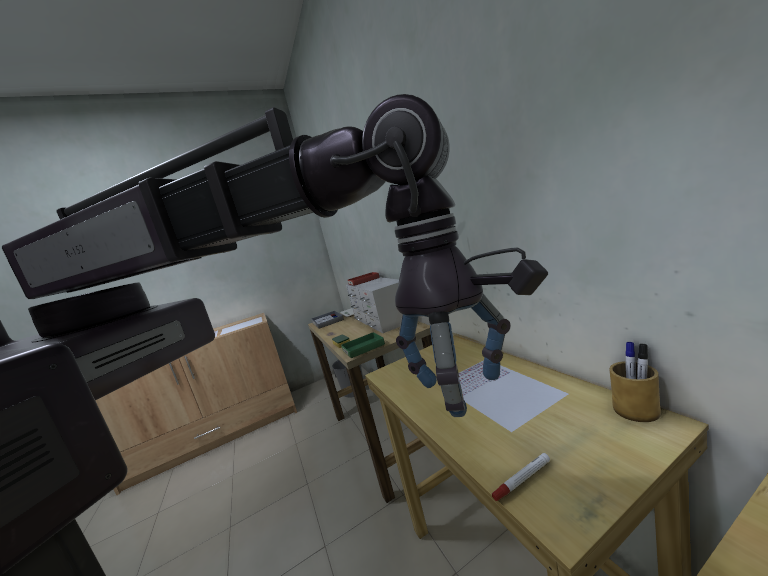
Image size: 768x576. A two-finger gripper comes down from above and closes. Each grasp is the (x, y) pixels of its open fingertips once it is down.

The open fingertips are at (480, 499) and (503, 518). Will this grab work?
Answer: No

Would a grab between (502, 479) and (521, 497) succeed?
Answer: Yes

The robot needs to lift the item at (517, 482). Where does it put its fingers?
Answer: [[514, 465], [540, 488]]

